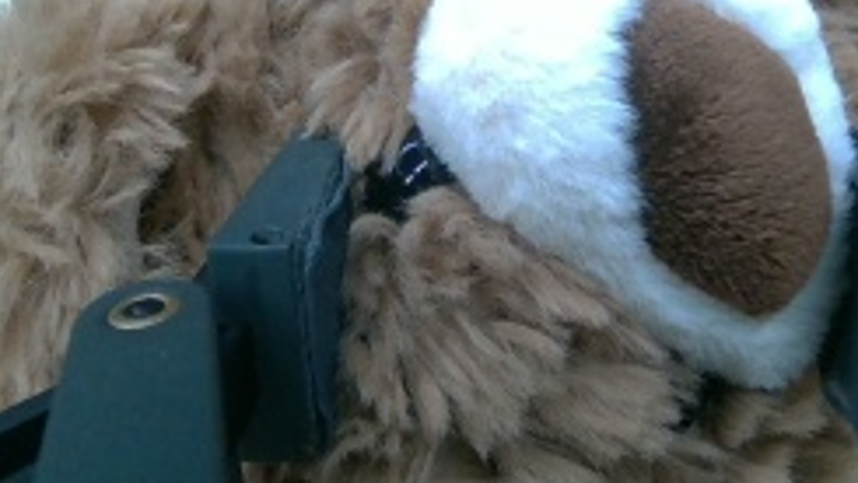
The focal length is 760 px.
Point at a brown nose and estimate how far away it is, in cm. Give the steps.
Pixel: (726, 152)
Edges: (713, 12), (752, 314)
Size in the image = √((752 - 713)² + (314 - 12)²) = 305 px
Actual size ≈ 3.5 cm
Depth = focal length × actual size / size in the image = 760 × 3.5 / 305 = 8.7 cm
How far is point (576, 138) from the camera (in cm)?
8.8
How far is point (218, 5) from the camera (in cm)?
11.0
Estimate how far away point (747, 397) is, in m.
0.093
